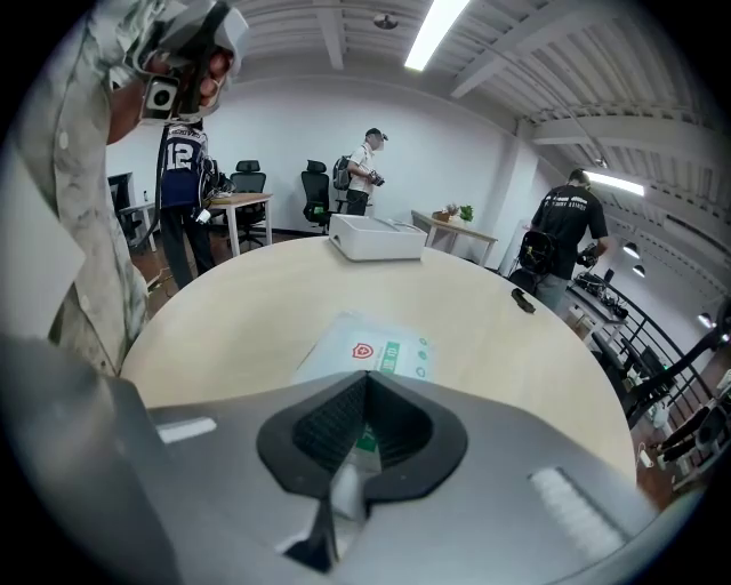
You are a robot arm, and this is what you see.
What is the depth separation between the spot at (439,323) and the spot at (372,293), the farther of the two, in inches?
1.7 in
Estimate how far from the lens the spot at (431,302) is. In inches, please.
13.1 in
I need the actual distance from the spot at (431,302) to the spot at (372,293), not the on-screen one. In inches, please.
4.7 in
